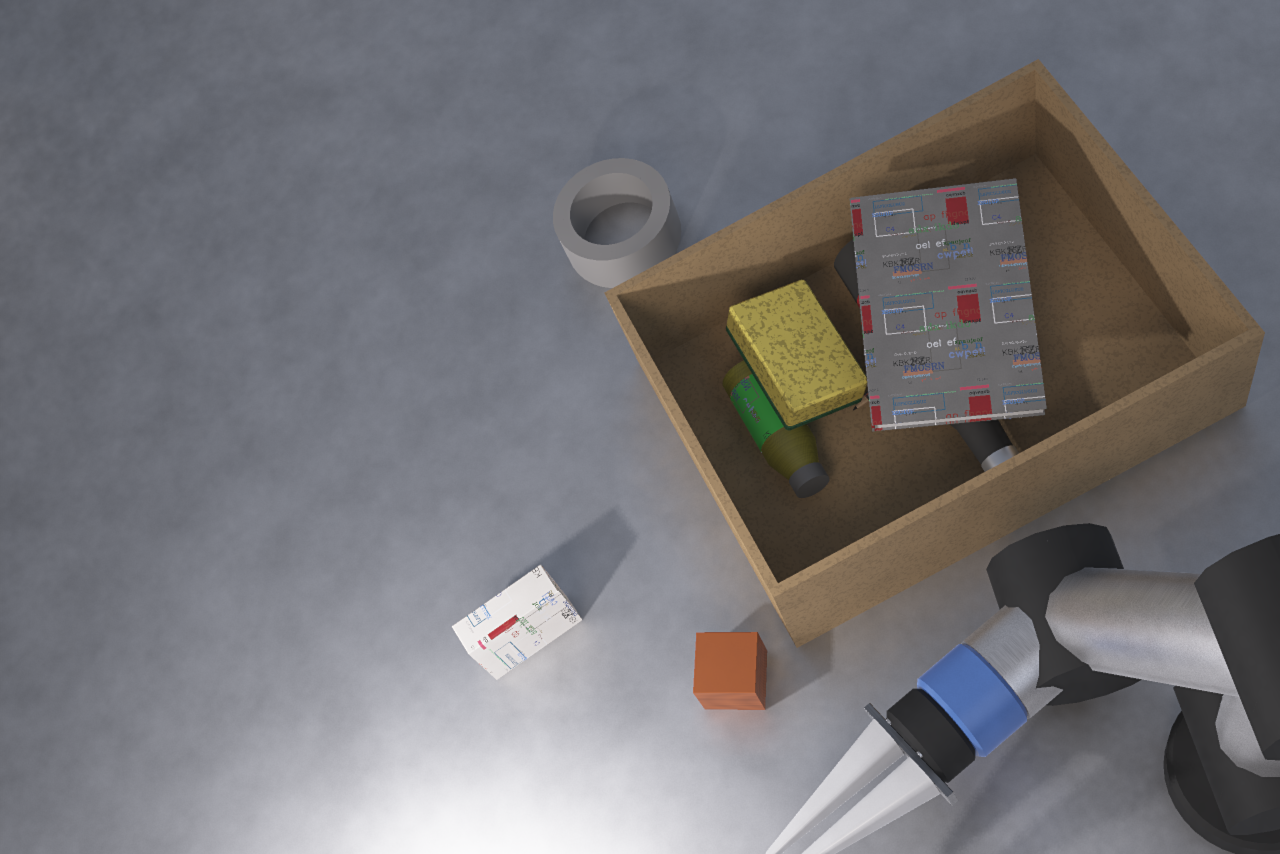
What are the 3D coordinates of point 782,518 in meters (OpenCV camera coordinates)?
(0.116, 0.075, 1.251)

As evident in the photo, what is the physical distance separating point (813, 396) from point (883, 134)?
1.024 feet

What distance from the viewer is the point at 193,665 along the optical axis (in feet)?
4.34

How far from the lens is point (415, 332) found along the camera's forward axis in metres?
1.42

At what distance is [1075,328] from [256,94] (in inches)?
34.12

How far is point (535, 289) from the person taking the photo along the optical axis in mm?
1408

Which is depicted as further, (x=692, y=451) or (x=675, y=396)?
(x=675, y=396)

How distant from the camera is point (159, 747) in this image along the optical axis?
129.6 cm

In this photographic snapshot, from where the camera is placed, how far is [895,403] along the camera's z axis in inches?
46.15

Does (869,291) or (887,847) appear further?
(869,291)

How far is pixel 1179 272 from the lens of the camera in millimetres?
1172

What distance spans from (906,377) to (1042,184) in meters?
0.27

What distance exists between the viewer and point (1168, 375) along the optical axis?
110.3 cm

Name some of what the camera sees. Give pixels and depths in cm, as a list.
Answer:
- sponge (796, 354): 123.3 cm
- book (946, 306): 118.7 cm

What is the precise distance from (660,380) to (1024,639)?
343 millimetres

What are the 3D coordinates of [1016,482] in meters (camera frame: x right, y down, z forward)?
(0.276, 0.041, 1.125)

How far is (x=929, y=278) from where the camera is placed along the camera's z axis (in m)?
1.20

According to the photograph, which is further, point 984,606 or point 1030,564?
point 984,606
